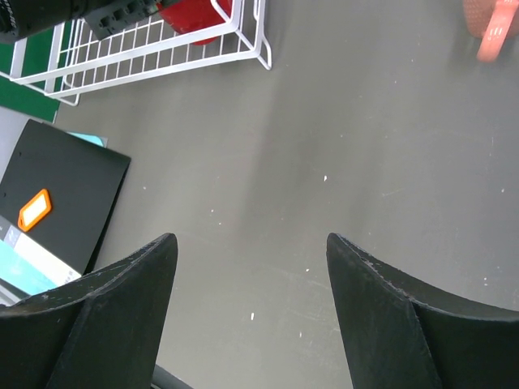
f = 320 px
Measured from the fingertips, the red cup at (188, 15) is 35 centimetres away.
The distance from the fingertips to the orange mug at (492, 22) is 26 centimetres.
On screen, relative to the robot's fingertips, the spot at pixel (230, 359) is lower.
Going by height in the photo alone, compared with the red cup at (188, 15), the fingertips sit lower.
